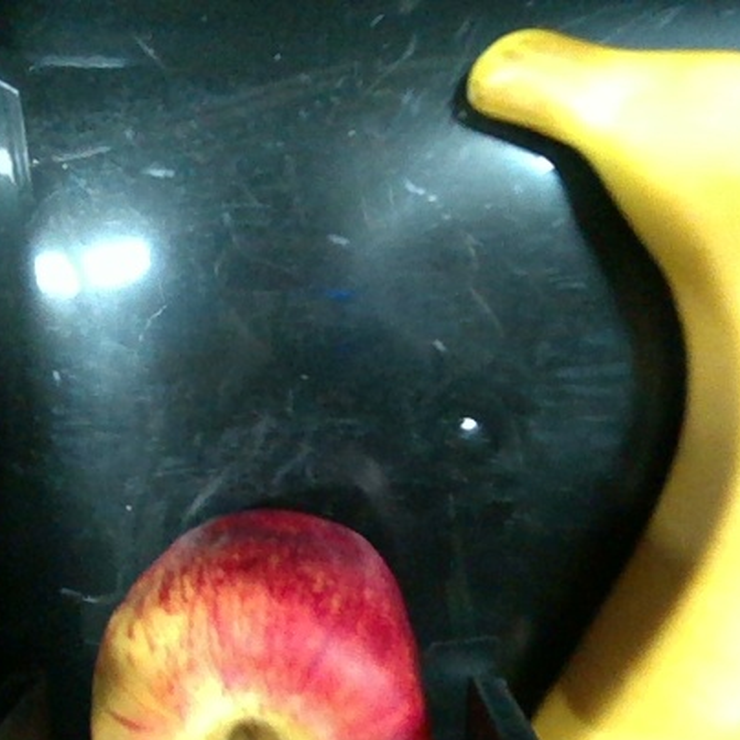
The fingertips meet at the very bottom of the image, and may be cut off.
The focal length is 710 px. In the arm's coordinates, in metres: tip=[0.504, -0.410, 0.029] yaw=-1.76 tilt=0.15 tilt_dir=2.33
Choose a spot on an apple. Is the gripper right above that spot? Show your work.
Apple: at (261, 695)
Spot straight below the gripper: (258, 715)
Error right in the image ≈ 0.006 m
Error up in the image ≈ 0.028 m
Image right, in the arm's axes = (cos(yaw), sin(yaw)) = (cos(-1.76), sin(-1.76)) = (-0.188, -0.982)
Image up, in the arm's axes = (-sin(yaw), cos(yaw)) = (0.982, -0.188)
Move = error right * image right + error up * image up = 0.006 * (-0.188, -0.982) + 0.028 * (0.982, -0.188) = (0.026, -0.011) m
Target = tip + move = (0.504, -0.410) + (0.026, -0.011) = (0.530, -0.421) m
Distance to move = sqrt(0.026^2 + (-0.011)^2) = 0.028 m
Lined up (within 0.02 m)? 0.028 >= 0.02, so no
